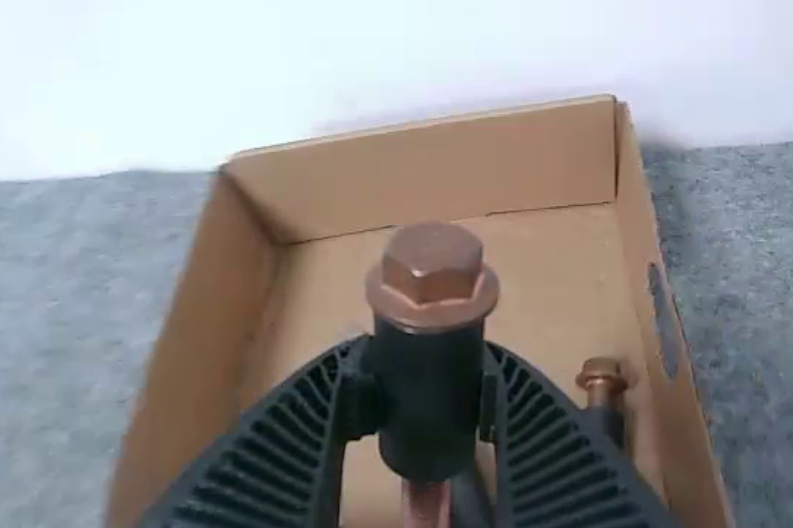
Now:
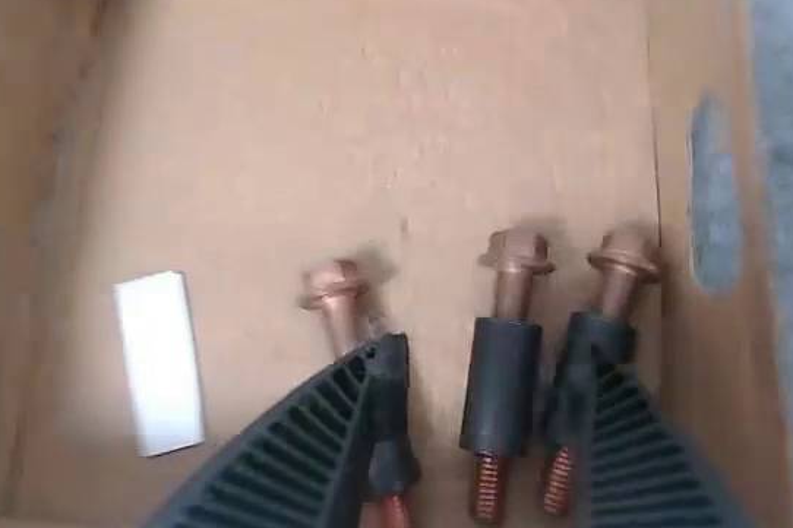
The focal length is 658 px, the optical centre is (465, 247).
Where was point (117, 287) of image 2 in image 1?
hidden
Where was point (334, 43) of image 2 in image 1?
hidden
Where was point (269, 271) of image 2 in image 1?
hidden
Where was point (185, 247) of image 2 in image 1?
hidden
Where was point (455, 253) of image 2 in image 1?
hidden
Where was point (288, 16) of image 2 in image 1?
hidden
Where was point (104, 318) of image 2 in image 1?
hidden
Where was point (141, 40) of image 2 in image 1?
[303, 275]
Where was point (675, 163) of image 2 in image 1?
[645, 308]
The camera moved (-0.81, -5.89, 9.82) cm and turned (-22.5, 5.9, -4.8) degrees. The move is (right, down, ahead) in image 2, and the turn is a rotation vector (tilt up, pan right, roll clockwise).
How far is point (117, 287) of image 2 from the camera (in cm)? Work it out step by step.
In image 1: hidden, so can't triangulate
Estimated depth ≈ 20.2 cm
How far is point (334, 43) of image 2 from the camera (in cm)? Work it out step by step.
In image 1: hidden, so can't triangulate
Estimated depth ≈ 22.2 cm
